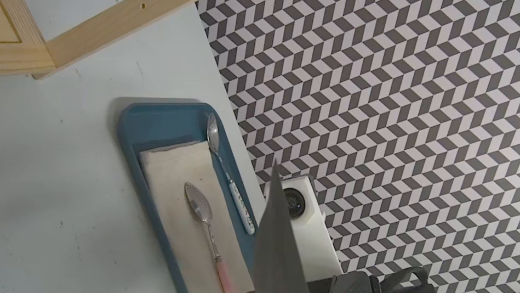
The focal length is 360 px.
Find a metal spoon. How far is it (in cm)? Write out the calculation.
Pixel: (211, 120)
Opposite edges: (207, 119), (247, 233)
Apparent span = √((247 − 207)² + (233 − 119)²) = 121 px
True span ≈ 18.4 cm
Depth = focal length × true span ÷ apparent span = 360 × 18.4 ÷ 121 = 54.7 cm
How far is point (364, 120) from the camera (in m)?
0.682
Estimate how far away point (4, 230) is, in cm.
25.3
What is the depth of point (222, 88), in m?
0.692
